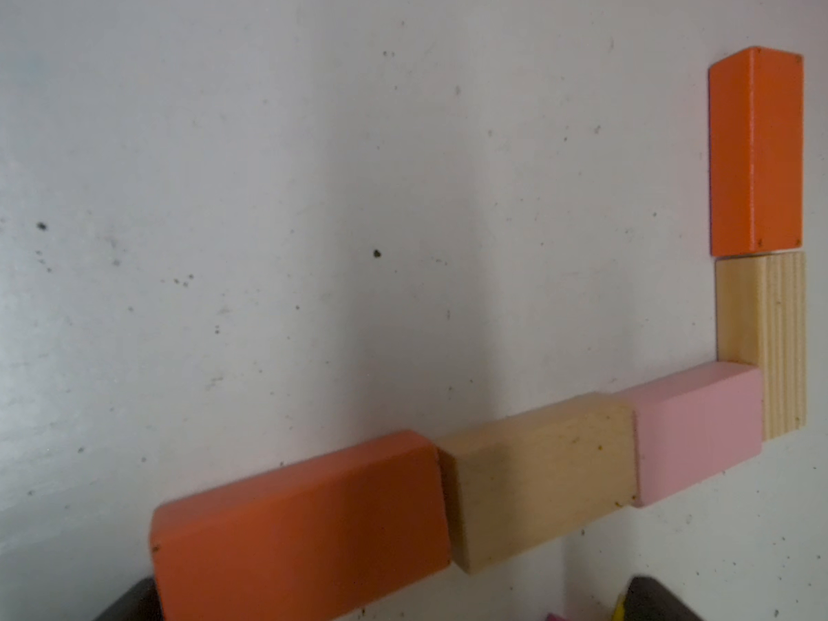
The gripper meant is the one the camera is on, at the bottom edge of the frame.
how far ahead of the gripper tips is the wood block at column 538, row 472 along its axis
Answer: 0.033 meters
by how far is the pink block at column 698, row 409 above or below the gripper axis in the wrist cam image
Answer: 0.006 meters up
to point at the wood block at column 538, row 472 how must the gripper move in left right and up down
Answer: 0.039 meters to the right, 0.006 meters up
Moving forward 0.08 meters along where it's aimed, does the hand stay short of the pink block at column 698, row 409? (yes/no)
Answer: no
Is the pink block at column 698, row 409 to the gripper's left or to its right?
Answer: right
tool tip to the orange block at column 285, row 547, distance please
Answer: 0.025 meters
